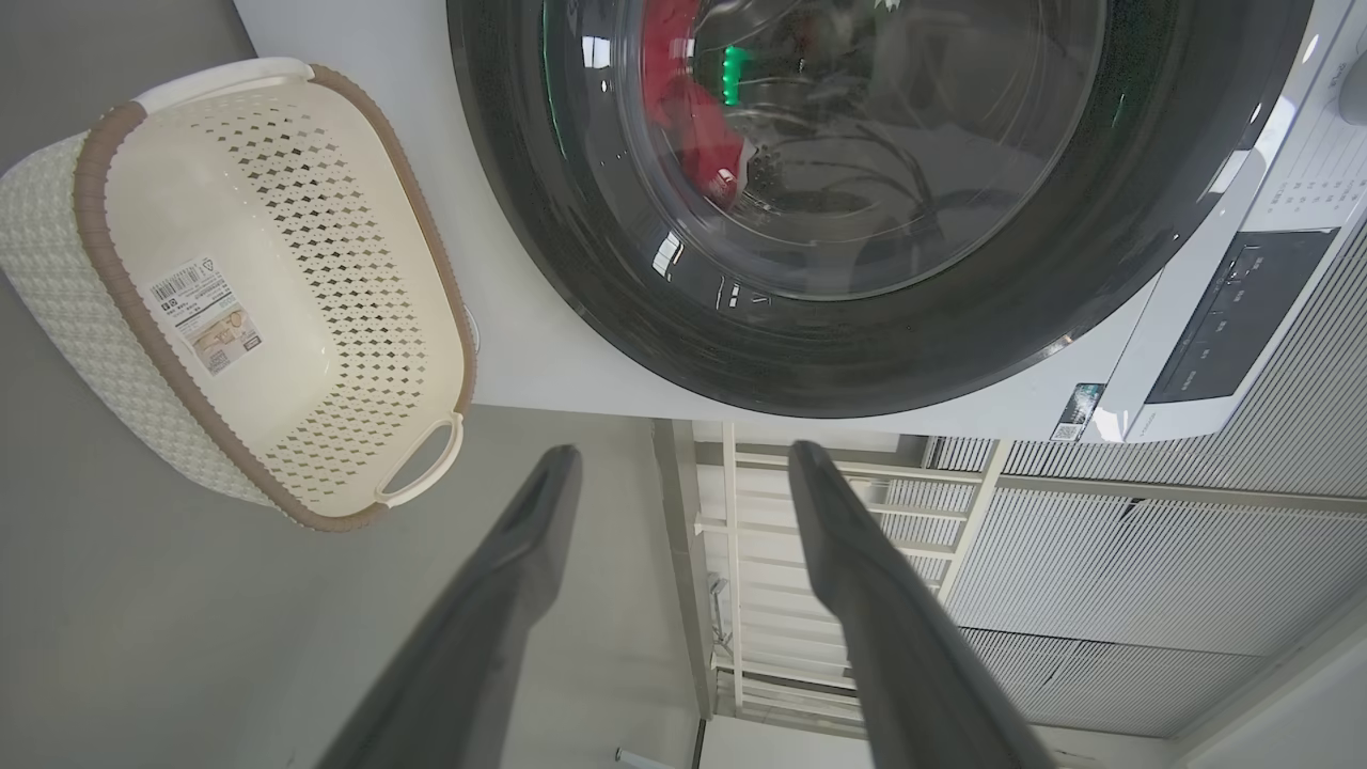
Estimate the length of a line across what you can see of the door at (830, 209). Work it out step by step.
Real span: about 46.7 cm
Edges: (502, 209), (1197, 209)
Apparent span = 1197 - 502 = 695 px
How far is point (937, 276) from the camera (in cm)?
39.2
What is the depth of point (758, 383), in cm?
45.2
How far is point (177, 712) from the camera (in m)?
0.395
